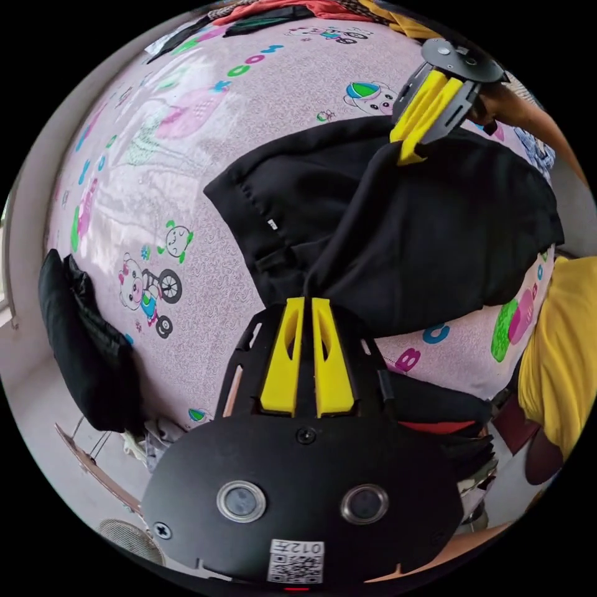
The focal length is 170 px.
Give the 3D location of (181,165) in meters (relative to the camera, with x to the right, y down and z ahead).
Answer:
(-0.198, -0.223, 0.191)

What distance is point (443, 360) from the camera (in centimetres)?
24.9

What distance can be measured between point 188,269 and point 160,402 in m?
0.429

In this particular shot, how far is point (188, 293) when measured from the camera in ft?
0.831

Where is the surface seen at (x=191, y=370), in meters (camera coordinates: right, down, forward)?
(-0.229, 0.140, 0.300)

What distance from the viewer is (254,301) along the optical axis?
0.816 ft

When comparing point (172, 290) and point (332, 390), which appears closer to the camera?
point (332, 390)

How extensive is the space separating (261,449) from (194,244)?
0.904 ft

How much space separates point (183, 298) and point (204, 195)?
0.168 m

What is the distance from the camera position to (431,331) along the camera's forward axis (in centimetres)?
23.3

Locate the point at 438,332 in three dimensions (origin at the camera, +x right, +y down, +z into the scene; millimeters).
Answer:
(221, 49, 233)

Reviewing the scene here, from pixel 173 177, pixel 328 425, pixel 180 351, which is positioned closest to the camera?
pixel 328 425

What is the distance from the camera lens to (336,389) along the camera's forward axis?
0.068 metres

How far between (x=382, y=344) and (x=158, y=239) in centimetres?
41.0

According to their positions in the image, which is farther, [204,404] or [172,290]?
[204,404]

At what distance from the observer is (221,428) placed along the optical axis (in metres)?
0.047

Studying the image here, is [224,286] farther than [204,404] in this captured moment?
No

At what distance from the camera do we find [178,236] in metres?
0.226

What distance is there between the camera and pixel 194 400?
12.91 inches

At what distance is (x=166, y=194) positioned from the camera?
0.206m

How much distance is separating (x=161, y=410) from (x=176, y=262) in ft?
1.567

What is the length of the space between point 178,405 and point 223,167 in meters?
0.533

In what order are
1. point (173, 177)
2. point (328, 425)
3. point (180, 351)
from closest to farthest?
point (328, 425)
point (173, 177)
point (180, 351)
